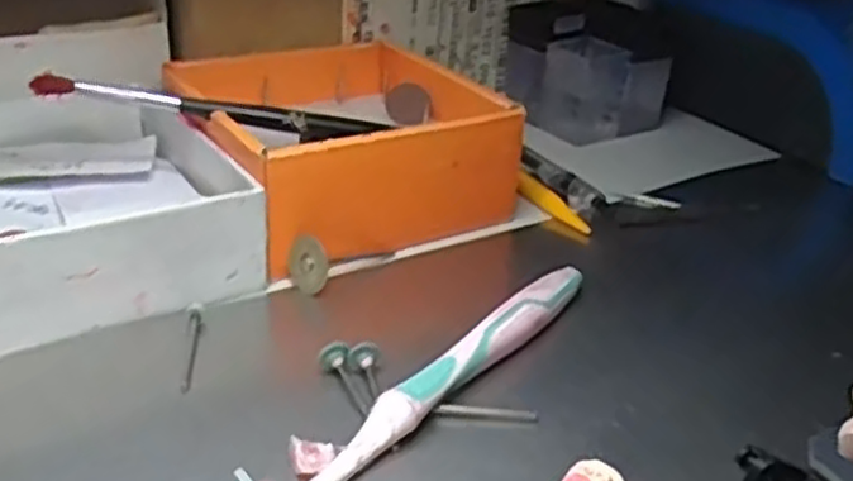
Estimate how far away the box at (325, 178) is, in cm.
38.8
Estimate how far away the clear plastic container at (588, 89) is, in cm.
49.9
